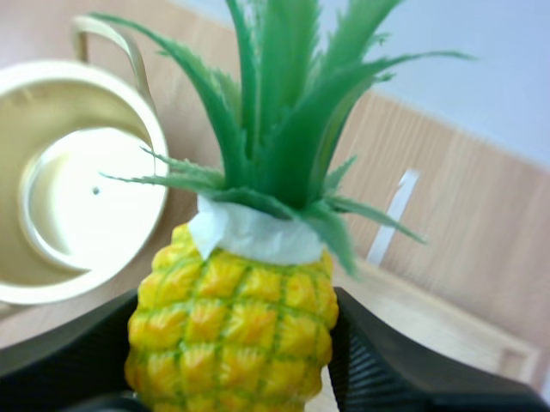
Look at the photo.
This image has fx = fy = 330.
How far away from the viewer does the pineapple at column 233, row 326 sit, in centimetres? 8.2 centimetres.
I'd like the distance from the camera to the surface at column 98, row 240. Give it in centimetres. 28.3 centimetres.
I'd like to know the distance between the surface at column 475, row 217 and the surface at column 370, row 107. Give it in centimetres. 13.3 centimetres.
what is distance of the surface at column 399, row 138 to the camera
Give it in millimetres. 299 millimetres.
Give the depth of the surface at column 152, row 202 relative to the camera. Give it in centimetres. 21.7 centimetres.
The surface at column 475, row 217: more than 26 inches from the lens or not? No.
